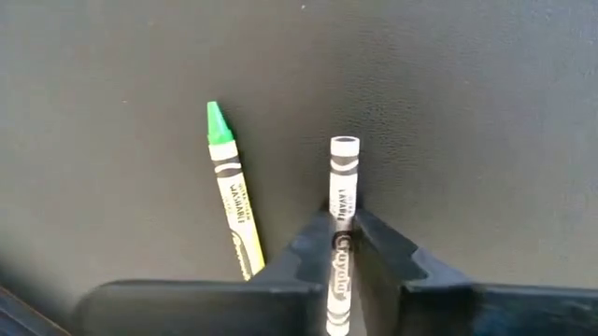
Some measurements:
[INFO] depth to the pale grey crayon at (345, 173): 92 mm
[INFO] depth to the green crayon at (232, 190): 105 mm
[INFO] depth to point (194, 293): 35 mm
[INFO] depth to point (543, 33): 85 mm
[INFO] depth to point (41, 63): 107 mm
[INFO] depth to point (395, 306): 57 mm
